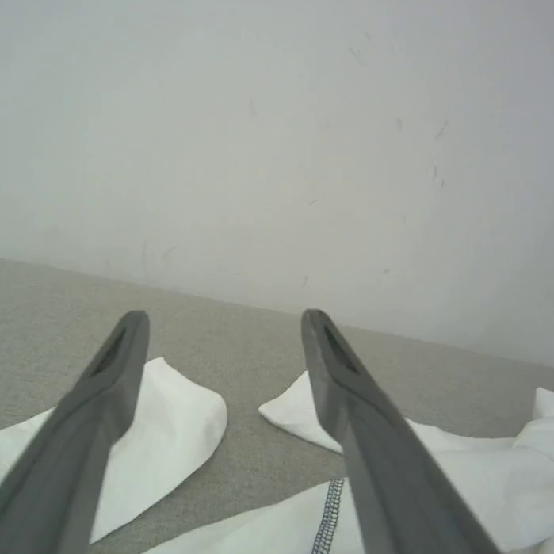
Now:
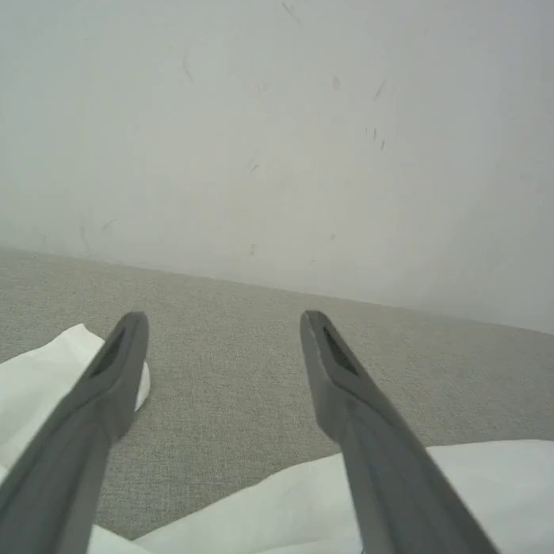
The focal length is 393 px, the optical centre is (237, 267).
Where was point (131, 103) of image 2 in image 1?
[199, 140]
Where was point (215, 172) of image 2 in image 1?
[274, 206]
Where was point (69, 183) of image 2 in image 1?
[135, 212]
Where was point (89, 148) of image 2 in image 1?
[156, 181]
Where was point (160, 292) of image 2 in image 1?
[224, 325]
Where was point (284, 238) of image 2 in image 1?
[337, 272]
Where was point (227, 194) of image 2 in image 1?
[283, 227]
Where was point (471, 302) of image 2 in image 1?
[527, 344]
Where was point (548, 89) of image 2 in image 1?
out of view
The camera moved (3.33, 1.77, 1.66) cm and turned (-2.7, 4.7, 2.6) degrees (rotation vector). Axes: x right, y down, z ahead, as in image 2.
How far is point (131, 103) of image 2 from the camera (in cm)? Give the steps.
Same point in image 1: (199, 140)
Lens distortion: small
With the camera's turn undone = (199, 140) rotated by (2.7, -4.7, -2.6) degrees = (159, 120)
Parallax in x = 159 - 131 = 28 px
Pixels from centre = 159 - 237 = -78 px
Depth = (focal length * move right - pixels from centre * move ahead) / parallax = (393 * 3.33 - (-78) * 1.66) / 28 = (1308.69 - (-129.48)) / 28 = 1438.17 / 28 = 51.4 cm
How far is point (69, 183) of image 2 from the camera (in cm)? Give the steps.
Same point in image 1: (135, 212)
Lens distortion: small
With the camera's turn undone = (135, 212) rotated by (2.7, -4.7, -2.6) degrees = (96, 197)
Parallax in x = 96 - 69 = 27 px
Pixels from centre = 96 - 237 = -141 px
Depth = (focal length * move right - pixels from centre * move ahead) / parallax = (393 * 3.33 - (-141) * 1.66) / 27 = (1308.69 - (-234.06)) / 27 = 1542.75 / 27 = 57.1 cm
